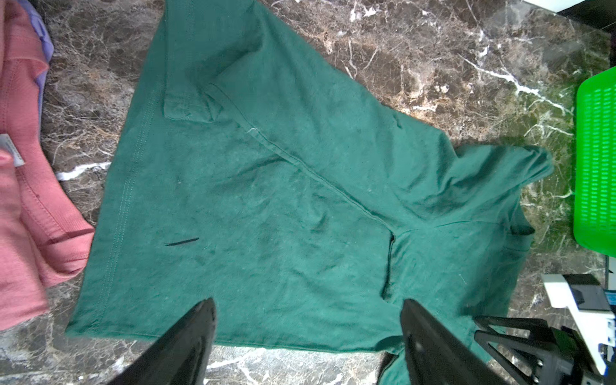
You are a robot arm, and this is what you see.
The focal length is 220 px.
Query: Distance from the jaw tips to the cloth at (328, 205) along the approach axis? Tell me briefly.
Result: 7.1 inches or so.
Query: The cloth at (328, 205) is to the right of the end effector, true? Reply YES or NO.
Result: YES.
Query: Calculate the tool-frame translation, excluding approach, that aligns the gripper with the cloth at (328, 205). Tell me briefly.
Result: The gripper should go 1.3 inches right and 2.4 inches down.
